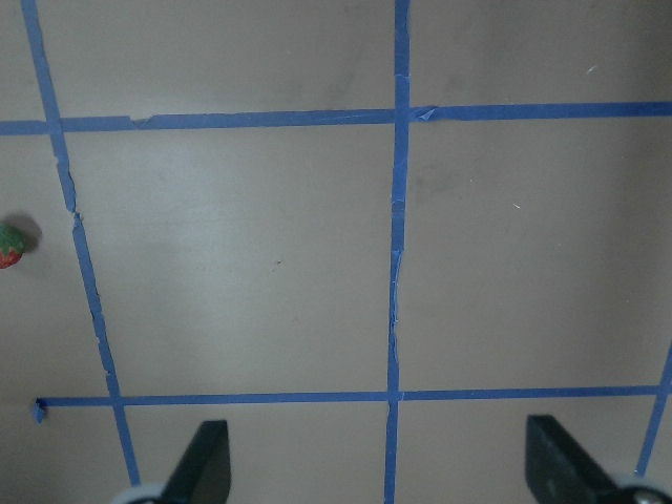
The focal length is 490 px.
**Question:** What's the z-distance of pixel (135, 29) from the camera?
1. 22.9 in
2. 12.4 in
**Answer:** 2

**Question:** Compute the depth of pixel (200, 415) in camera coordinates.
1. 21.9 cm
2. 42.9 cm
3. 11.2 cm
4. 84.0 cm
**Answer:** 2

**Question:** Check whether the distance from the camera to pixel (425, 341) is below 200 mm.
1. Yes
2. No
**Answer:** 2

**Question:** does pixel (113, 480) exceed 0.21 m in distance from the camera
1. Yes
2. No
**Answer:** 1

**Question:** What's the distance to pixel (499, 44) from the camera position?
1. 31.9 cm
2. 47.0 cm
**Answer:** 1

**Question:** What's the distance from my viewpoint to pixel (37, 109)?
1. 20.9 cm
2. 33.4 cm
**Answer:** 2

